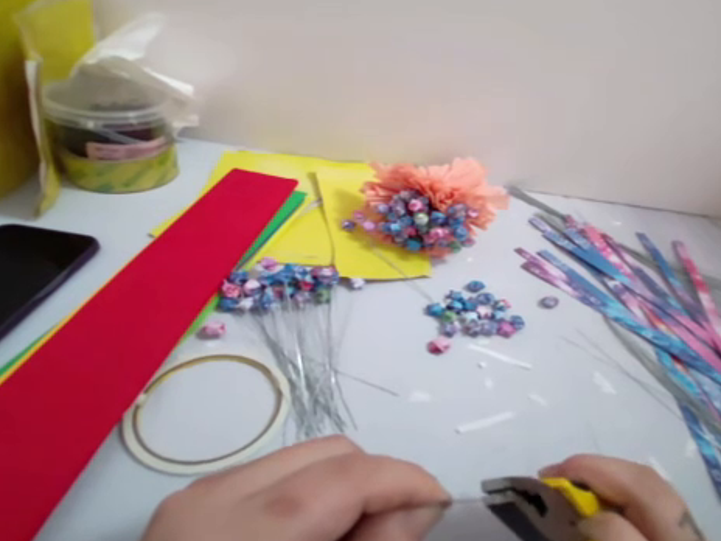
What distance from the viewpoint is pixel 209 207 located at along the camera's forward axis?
1.444 feet

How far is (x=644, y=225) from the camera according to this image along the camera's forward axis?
1.731 ft

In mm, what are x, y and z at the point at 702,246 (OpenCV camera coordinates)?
(389, -34, 512)

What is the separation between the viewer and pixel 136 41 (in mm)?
427

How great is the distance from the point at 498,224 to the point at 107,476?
0.392 metres

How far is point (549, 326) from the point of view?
1.310ft

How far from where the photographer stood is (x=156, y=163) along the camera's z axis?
458 millimetres

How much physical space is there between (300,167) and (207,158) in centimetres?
9.9

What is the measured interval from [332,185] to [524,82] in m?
0.291

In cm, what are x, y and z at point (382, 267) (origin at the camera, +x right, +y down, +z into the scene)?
(2.0, -0.5, 42.3)

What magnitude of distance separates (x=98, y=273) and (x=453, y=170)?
321 millimetres

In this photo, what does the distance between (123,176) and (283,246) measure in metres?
0.169

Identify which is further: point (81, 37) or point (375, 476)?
point (81, 37)

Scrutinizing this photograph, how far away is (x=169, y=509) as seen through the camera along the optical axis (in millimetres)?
158

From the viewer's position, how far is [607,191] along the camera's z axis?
0.556 m

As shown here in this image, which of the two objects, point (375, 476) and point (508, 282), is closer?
point (375, 476)

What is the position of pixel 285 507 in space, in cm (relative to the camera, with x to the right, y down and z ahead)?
(-1.8, 8.0, 14.6)

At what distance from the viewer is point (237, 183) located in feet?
1.542

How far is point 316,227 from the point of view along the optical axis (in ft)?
1.467

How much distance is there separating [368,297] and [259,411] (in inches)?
5.09
